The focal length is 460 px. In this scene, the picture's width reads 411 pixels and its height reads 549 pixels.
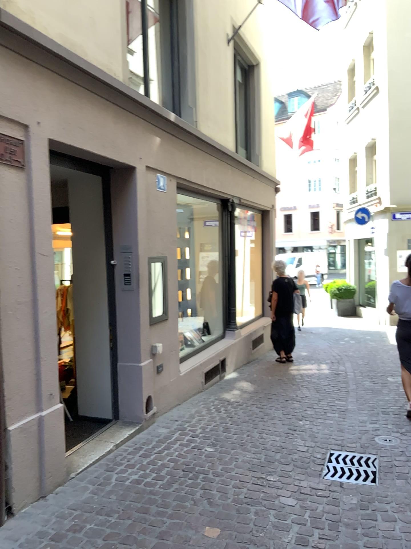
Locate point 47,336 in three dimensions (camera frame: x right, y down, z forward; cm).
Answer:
(-103, 41, 297)

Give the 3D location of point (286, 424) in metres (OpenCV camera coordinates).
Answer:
(0.75, 1.41, 4.28)

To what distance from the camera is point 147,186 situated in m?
4.32

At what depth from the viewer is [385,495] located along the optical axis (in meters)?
2.95

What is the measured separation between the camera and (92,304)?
441 cm

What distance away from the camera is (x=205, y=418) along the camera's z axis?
439 centimetres

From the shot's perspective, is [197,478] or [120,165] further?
[120,165]

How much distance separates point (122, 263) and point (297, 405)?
7.78ft

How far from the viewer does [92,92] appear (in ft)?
11.3

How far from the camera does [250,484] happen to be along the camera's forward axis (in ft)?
10.1

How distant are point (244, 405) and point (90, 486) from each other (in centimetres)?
213

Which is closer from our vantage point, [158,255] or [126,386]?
[126,386]

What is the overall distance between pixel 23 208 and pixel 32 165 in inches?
11.3

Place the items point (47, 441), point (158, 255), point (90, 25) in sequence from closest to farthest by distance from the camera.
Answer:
point (47, 441) < point (90, 25) < point (158, 255)

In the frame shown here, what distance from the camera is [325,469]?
3348 mm

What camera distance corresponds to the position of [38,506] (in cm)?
276

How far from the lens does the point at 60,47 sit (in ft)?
9.64

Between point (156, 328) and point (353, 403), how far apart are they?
2.26 metres

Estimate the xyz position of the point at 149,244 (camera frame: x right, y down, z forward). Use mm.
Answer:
(-538, -270, 4375)

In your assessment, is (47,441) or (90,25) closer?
(47,441)

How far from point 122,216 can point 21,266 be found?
1500 mm

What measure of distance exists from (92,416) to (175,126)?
302cm

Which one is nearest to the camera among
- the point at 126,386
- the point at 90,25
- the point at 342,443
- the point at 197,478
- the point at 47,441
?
the point at 47,441
